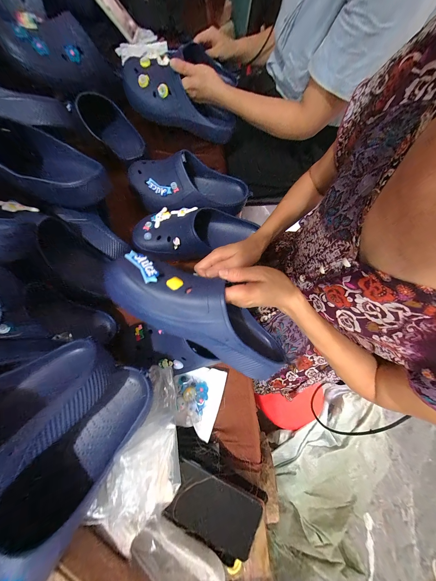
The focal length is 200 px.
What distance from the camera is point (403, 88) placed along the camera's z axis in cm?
18.4

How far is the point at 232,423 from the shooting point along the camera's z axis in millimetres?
374

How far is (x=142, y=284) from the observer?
252 mm

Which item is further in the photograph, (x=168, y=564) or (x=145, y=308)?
(x=168, y=564)

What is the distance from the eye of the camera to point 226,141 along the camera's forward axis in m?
0.54

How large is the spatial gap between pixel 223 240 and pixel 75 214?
0.30m

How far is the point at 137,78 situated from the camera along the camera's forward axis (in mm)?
471

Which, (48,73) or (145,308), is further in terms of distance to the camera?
(48,73)

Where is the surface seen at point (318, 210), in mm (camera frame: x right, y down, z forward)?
(158, -126, 308)

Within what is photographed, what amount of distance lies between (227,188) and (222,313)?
35.0cm

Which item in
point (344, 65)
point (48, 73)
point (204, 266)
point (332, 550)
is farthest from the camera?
point (332, 550)

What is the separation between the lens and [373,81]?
0.24 m

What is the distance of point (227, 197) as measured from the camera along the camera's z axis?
462mm

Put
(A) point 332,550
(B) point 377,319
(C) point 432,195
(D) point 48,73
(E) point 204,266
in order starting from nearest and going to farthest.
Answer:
(C) point 432,195 → (B) point 377,319 → (E) point 204,266 → (D) point 48,73 → (A) point 332,550

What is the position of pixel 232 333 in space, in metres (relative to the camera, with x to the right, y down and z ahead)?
(0.019, 0.058, 0.260)

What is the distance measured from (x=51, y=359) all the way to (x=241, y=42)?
1.00 meters

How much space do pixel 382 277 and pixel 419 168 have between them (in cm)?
9.3

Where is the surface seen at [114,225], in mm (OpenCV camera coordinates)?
(-239, -151, 453)

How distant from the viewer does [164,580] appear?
0.882 ft

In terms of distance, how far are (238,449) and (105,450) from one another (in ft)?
0.76

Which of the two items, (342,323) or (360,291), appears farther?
(342,323)

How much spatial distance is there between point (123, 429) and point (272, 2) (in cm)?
141.6

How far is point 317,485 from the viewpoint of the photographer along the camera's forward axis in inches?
28.35
